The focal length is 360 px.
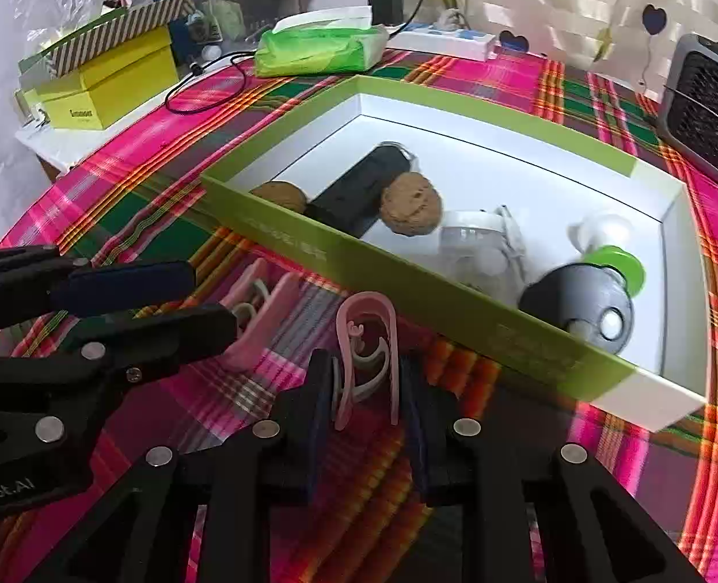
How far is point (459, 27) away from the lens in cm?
37.8

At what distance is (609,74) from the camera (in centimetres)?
33.7

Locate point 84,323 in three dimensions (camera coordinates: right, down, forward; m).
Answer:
(-0.153, 0.020, 0.154)

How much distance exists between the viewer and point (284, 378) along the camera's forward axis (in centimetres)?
13.3

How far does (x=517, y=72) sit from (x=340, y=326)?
390 mm

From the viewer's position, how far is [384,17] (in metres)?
0.38

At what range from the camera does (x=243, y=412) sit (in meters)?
0.12

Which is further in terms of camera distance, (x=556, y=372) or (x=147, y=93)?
(x=147, y=93)

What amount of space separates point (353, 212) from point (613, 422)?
14.6 cm

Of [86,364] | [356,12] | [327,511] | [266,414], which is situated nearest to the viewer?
[86,364]

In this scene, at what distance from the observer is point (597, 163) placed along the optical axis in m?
0.17

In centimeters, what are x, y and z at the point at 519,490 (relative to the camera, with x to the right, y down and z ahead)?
(3.2, 4.1, 5.8)

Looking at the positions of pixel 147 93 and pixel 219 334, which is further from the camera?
pixel 147 93

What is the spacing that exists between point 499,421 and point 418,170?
0.486 ft

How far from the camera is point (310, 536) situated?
3.80 inches

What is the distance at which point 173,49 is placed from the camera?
43.7 cm

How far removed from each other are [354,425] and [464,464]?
5.6 centimetres

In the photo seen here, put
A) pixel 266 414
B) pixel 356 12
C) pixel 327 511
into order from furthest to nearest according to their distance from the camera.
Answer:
pixel 356 12
pixel 266 414
pixel 327 511

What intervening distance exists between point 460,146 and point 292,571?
0.25 m

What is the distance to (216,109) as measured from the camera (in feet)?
0.98

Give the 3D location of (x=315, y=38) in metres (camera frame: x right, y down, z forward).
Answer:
(-0.048, -0.270, 0.308)

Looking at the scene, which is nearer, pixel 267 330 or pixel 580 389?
pixel 580 389

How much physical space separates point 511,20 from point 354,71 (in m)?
0.28
